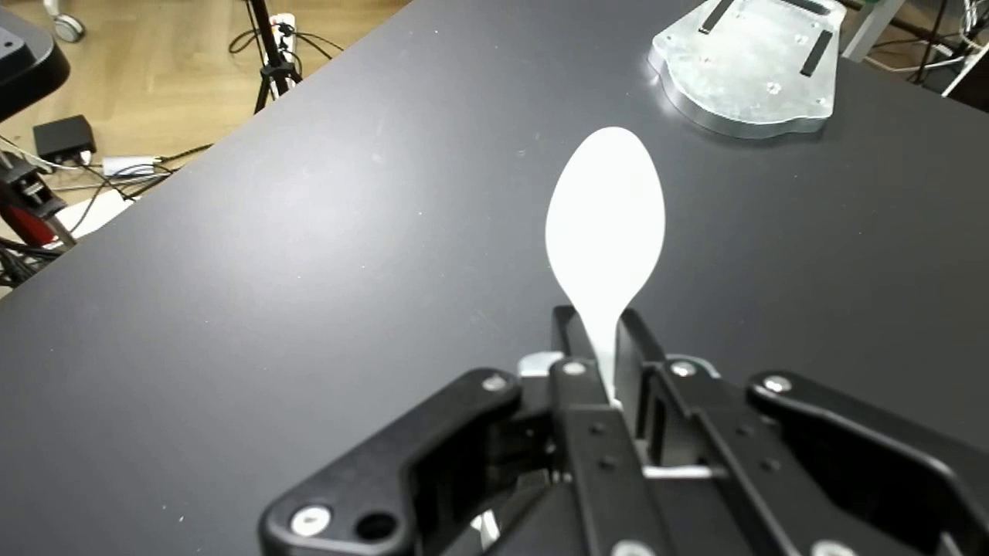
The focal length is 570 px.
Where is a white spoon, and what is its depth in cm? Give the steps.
Location: (606, 217)
Endpoints: (546, 240), (649, 274)
Size in pixels = sqrt((649 - 546)**2 + (274 - 240)**2) = 108 px
Real size ~ 3.2 cm
Depth = focal length * real size / size in pixels = 570 * 3.2 / 108 = 16.9 cm
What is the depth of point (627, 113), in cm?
55.2
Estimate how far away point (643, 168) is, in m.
0.16
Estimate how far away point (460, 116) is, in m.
0.53
